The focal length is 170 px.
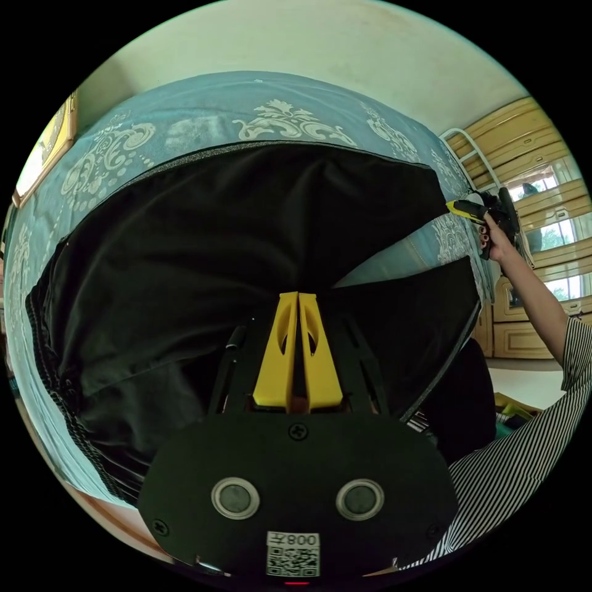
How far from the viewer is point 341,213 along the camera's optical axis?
194 mm

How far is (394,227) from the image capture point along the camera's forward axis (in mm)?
226

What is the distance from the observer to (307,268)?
0.173 meters

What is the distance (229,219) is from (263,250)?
0.150 feet

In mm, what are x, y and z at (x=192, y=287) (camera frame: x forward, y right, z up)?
(126, -88, 11)

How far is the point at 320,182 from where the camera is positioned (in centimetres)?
19.0

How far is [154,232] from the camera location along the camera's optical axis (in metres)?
0.120

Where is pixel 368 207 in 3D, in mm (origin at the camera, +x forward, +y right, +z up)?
(211, 97, 130)

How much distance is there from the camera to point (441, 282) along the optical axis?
0.255 metres

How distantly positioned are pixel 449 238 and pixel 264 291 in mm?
443

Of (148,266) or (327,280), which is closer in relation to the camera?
(148,266)

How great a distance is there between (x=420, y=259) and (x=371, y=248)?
0.119 meters

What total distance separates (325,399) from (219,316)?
11.0cm

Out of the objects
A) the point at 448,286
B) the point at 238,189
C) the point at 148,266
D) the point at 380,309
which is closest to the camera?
the point at 148,266

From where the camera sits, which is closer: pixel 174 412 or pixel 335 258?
pixel 174 412

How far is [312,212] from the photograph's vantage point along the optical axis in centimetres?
17.9

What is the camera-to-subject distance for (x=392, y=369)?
0.636 feet

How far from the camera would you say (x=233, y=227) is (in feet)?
0.484

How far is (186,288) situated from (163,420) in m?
0.128

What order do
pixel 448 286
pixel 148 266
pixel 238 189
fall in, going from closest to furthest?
1. pixel 148 266
2. pixel 238 189
3. pixel 448 286

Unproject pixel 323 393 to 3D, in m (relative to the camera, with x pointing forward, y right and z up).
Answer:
(0.063, 0.010, -0.037)
